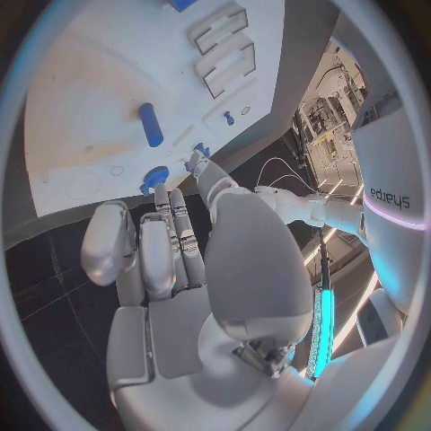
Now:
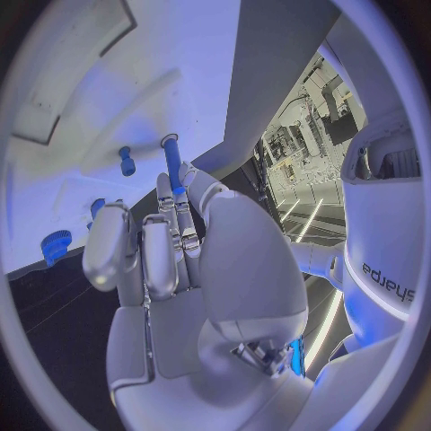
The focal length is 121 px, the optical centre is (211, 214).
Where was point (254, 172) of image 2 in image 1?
[294, 143]
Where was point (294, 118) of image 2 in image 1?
[332, 88]
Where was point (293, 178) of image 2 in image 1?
[335, 154]
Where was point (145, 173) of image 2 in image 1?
[225, 131]
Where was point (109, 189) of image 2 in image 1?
[206, 138]
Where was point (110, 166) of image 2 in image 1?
[214, 122]
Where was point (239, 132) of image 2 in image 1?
[280, 106]
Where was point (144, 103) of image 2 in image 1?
[239, 92]
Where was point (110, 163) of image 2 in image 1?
[215, 120]
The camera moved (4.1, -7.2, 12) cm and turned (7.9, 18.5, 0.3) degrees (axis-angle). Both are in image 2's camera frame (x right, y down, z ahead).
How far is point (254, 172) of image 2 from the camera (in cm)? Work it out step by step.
In image 1: (294, 143)
Lens distortion: too large to triangulate
Depth ≈ 68.5 cm
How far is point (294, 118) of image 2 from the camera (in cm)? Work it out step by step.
In image 1: (332, 88)
Lens distortion: too large to triangulate
Depth ≈ 158.6 cm
